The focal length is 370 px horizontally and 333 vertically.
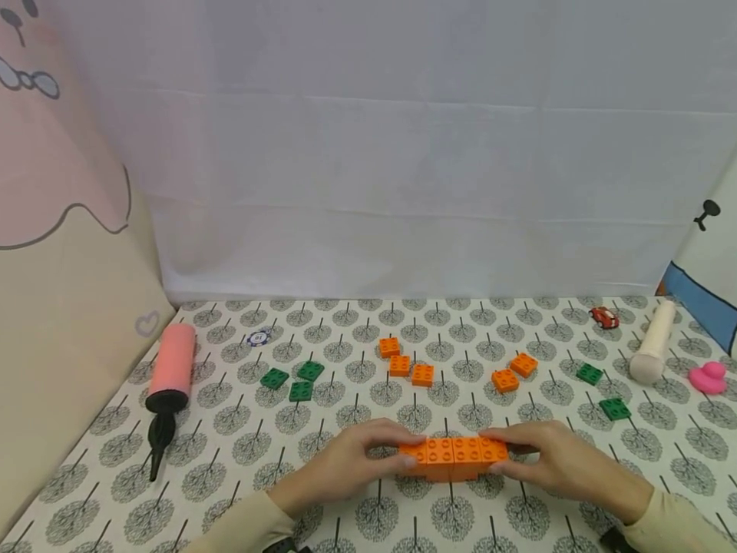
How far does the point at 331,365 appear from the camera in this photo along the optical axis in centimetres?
62.2

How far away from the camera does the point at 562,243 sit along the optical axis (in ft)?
2.04

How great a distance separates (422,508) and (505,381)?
0.22 metres

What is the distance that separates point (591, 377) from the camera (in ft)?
1.75

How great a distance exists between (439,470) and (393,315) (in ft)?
1.06

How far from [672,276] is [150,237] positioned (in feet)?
3.27

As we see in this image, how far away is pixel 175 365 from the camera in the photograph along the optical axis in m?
0.61

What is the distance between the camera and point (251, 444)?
52.4 cm

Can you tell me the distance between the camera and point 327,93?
0.52 m

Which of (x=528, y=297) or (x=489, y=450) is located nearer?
(x=489, y=450)

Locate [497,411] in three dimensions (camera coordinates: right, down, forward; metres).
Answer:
(0.191, 0.221, 0.519)

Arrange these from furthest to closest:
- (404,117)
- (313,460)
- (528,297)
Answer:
(528,297), (404,117), (313,460)

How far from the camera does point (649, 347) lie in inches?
21.01

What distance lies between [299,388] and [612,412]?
0.47 meters

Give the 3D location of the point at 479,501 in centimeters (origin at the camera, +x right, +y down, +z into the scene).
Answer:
(13.4, 30.1, 42.8)

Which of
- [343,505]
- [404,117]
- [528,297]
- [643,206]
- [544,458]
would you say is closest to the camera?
[544,458]

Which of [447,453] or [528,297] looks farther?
[528,297]

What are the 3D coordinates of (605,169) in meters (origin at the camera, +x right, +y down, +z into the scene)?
(0.374, -0.188, 0.534)

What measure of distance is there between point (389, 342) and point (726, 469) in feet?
1.62

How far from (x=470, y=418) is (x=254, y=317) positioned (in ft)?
1.46

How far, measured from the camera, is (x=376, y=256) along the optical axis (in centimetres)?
68.2

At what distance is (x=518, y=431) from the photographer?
15.53 inches

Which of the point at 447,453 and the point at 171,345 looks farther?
the point at 171,345
